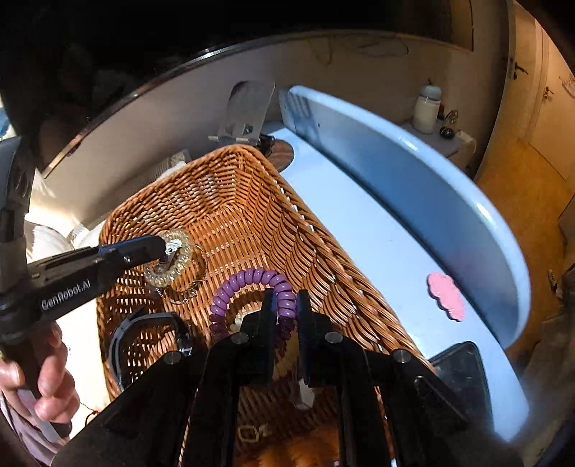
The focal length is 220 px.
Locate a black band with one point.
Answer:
(144, 323)

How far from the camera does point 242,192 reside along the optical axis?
231 mm

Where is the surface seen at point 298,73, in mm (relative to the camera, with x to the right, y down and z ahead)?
(21, -294, 311)

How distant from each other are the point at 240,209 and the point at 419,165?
0.606 feet

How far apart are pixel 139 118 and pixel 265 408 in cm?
39.9

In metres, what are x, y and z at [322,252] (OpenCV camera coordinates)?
(0.022, 0.008, 0.134)

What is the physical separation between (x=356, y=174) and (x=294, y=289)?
0.160 m

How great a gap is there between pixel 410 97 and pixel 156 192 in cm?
62.4

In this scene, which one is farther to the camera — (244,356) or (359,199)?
(359,199)

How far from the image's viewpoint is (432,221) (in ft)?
0.542

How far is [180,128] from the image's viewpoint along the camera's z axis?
0.301 meters

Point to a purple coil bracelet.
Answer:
(248,280)

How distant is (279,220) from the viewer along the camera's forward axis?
0.175 meters

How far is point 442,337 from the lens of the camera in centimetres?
13.5

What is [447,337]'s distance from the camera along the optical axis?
133 millimetres

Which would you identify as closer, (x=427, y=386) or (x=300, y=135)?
(x=427, y=386)

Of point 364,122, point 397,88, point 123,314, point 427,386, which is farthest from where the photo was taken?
point 397,88

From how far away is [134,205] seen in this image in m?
0.197

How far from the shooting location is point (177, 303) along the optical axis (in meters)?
0.178

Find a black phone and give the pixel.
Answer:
[464, 374]
